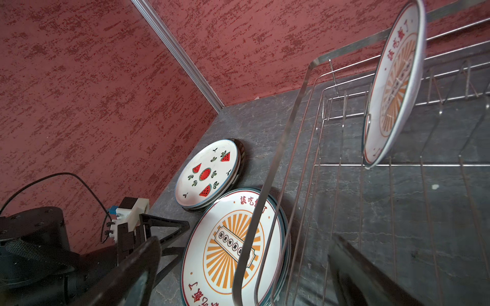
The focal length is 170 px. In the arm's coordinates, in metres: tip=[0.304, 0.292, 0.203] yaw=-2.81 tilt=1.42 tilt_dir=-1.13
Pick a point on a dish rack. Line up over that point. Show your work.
Dish rack: at (407, 209)
Going straight down, the gripper lands: below the image
Offset right in the image ≈ 0.122 m
Offset up in the image ≈ 0.081 m
Image right, in the arm's axes = (cos(yaw), sin(yaw)) = (cos(-2.81), sin(-2.81)) = (-0.946, -0.326)
Image up, in the arm's axes = (-sin(yaw), cos(yaw)) = (0.326, -0.946)
Move = offset right × image right + offset up × image up = 0.122 × (-0.946, -0.326) + 0.081 × (0.326, -0.946) = (-0.089, -0.116) m
New position = tip + move = (0.304, 0.292) + (-0.089, -0.116) = (0.215, 0.176) m
Length of the move = √((-0.089)² + (-0.116)²) = 0.146 m
Lined up before moving (within 0.02 m)? 0.146 ≥ 0.02, so no
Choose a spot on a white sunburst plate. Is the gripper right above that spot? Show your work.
White sunburst plate: at (399, 71)
Going straight down, the gripper lands: below the image
Offset right in the image ≈ 0.171 m
Offset up in the image ≈ 0.153 m
Image right, in the arm's axes = (cos(yaw), sin(yaw)) = (cos(-2.81), sin(-2.81)) = (-0.946, -0.326)
Image up, in the arm's axes = (-sin(yaw), cos(yaw)) = (0.326, -0.946)
Move = offset right × image right + offset up × image up = 0.171 × (-0.946, -0.326) + 0.153 × (0.326, -0.946) = (-0.112, -0.200) m
New position = tip + move = (0.304, 0.292) + (-0.112, -0.200) = (0.192, 0.092) m
Length of the move = √((-0.112)² + (-0.200)²) = 0.229 m
Lined up (within 0.02 m)? 0.229 ≥ 0.02, so no
